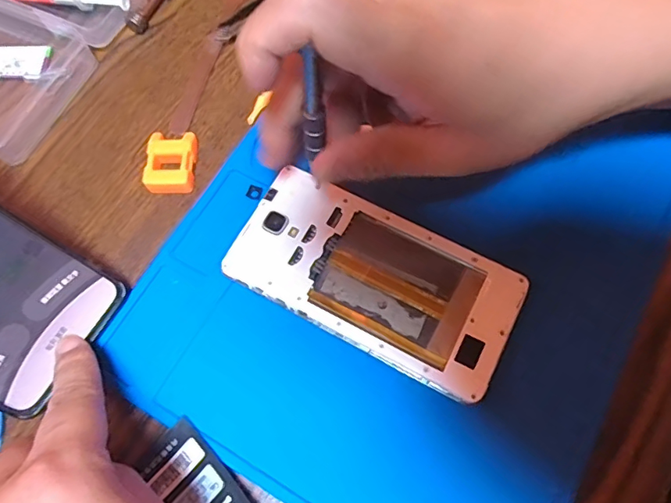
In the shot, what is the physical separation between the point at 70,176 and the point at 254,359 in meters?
0.149

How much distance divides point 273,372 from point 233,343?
0.025 metres

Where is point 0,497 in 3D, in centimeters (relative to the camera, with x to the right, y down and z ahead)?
(-10.5, 7.7, 15.6)

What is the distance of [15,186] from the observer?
0.918 ft

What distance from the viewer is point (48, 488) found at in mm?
157

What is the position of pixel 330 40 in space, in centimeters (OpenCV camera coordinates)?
(-0.2, -6.7, 15.9)

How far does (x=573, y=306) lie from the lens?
0.814ft

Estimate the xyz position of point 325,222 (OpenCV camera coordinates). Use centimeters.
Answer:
(-0.5, -1.5, 25.8)

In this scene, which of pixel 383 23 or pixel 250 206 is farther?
pixel 250 206

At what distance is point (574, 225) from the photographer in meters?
0.264

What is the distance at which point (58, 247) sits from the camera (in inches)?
9.26

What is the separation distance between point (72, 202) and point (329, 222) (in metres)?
0.144

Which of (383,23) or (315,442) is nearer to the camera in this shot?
(383,23)

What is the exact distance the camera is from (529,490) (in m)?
0.223

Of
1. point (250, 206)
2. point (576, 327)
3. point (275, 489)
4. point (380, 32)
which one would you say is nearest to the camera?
point (380, 32)

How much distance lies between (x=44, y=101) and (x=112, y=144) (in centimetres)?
5.5

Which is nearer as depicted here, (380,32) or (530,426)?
(380,32)

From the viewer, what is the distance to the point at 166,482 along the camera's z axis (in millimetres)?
225

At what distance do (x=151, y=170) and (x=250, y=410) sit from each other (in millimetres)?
138

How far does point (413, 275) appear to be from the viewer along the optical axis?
0.253 meters

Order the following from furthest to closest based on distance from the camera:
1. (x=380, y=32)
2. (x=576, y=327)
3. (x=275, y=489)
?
(x=576, y=327) → (x=275, y=489) → (x=380, y=32)

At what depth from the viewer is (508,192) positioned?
0.269 m

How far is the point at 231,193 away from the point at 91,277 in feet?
0.272
